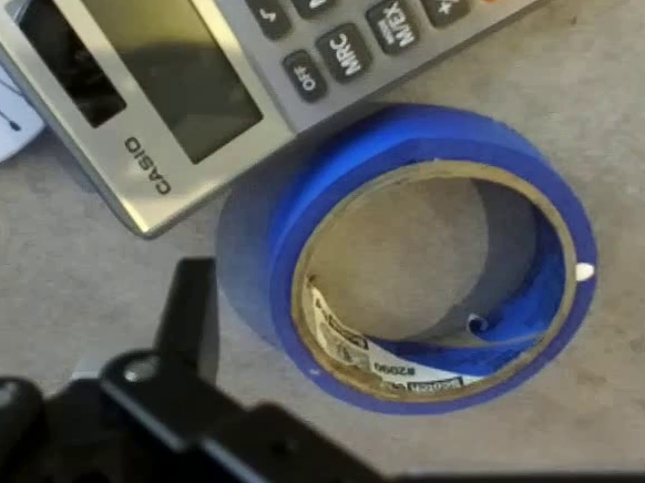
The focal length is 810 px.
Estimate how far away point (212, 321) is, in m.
0.145
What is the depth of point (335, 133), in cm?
23.0
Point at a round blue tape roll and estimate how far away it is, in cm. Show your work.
Pixel: (421, 143)
Opposite edges: (300, 367), (546, 162)
Span in the image = √((546 - 300)² + (367 - 162)²) = 320 px
Physical span ≈ 9.0 cm
Depth = focal length × physical span / span in the image = 810 × 9.0 / 320 = 22.8 cm
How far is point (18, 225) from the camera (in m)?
0.240
